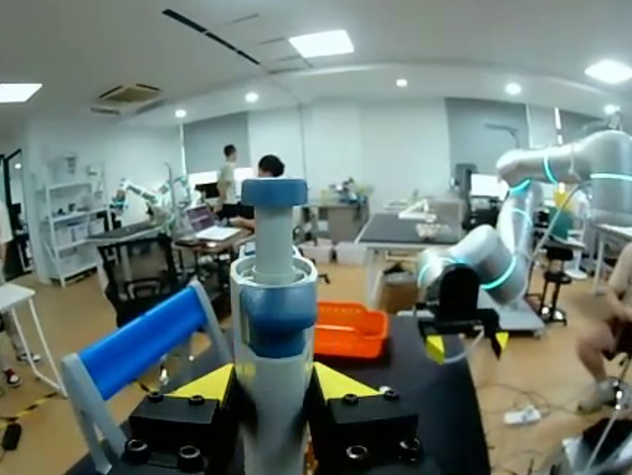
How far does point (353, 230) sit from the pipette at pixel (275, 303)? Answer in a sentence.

A straight line from the pipette at pixel (275, 303) to point (353, 230) would be 420.5 centimetres long.

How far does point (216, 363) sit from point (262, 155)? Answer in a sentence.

A straight line from point (262, 155) to point (216, 363) would be 556.3 centimetres long.

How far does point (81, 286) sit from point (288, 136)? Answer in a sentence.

A straight line from point (288, 136) to point (81, 286) would be 439.0 centimetres long.

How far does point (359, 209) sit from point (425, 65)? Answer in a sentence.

A straight line from point (425, 65) to point (359, 209) would be 219.2 centimetres long.

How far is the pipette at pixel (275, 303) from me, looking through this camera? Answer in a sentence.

The distance between the lens and the pipette at pixel (275, 303) is 7.2 centimetres.

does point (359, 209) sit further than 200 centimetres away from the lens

Yes

